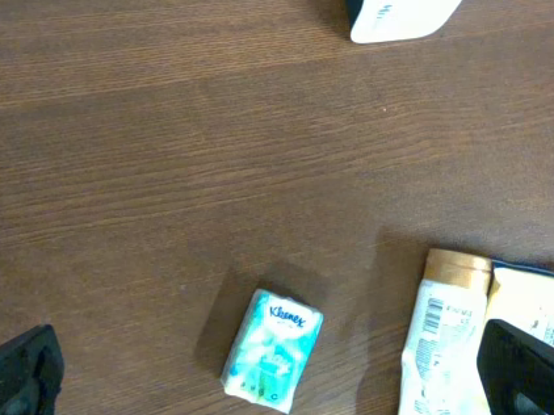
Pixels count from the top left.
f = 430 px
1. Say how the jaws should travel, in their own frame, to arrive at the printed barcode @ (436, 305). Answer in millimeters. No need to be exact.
Right 128 mm / down 152 mm / forward 191 mm.
